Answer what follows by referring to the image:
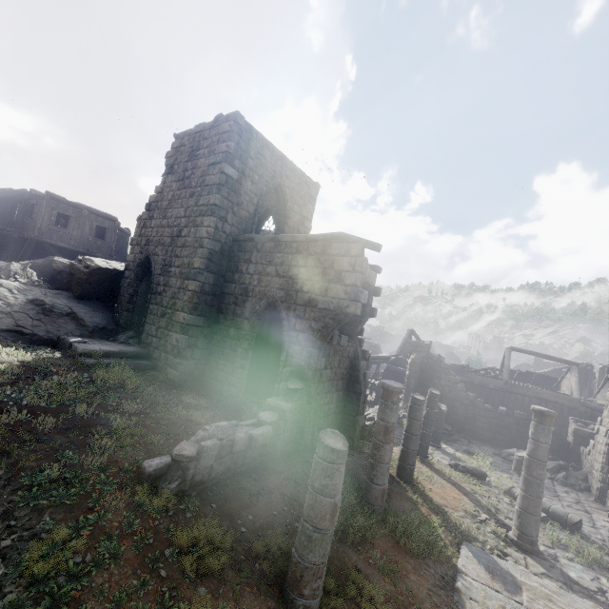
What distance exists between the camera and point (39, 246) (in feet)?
69.5

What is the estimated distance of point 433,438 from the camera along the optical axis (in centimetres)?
1659

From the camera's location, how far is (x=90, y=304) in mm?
14320

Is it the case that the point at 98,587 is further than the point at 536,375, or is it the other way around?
the point at 536,375

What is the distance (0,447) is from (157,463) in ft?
8.56

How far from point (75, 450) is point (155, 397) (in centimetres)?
303

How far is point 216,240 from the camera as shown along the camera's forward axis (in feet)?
38.1

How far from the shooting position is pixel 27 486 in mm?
4789

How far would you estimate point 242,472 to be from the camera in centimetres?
709

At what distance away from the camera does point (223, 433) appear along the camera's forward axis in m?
6.45

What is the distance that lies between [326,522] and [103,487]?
12.3 ft

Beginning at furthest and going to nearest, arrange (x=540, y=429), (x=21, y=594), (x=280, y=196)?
1. (x=280, y=196)
2. (x=540, y=429)
3. (x=21, y=594)

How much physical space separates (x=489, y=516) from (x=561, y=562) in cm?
192

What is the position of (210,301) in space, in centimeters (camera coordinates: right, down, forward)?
(-362, -13, 1175)

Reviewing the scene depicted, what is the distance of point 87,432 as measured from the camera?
6.36 m

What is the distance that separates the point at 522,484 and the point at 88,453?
11.2 metres

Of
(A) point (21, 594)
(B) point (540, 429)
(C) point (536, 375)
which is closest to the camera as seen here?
(A) point (21, 594)

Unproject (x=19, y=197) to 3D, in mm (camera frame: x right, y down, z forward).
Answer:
(-19391, -7284, 20719)

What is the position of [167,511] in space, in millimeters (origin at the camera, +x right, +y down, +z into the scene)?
(-2351, 3563, 5242)

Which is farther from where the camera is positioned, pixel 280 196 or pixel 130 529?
pixel 280 196

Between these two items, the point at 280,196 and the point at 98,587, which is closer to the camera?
the point at 98,587

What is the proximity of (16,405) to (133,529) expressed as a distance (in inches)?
163

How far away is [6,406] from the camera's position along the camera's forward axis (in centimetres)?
627
